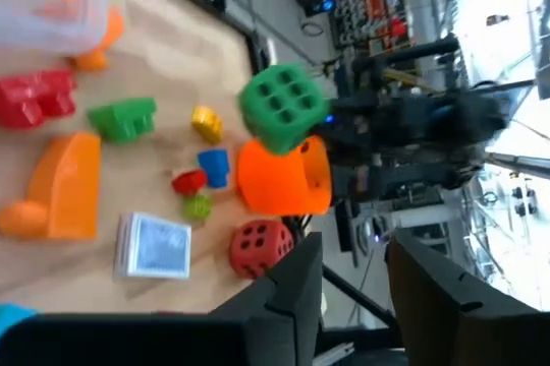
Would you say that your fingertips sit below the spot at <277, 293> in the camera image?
No.
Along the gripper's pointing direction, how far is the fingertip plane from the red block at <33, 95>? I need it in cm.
~16.6 cm.
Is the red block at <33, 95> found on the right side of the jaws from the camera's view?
No.
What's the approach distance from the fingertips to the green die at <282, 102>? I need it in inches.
~10.6 in.
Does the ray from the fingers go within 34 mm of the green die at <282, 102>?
No.
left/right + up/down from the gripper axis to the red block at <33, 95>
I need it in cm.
23.8 cm to the left; 3.5 cm up.
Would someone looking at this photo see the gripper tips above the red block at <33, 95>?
No.
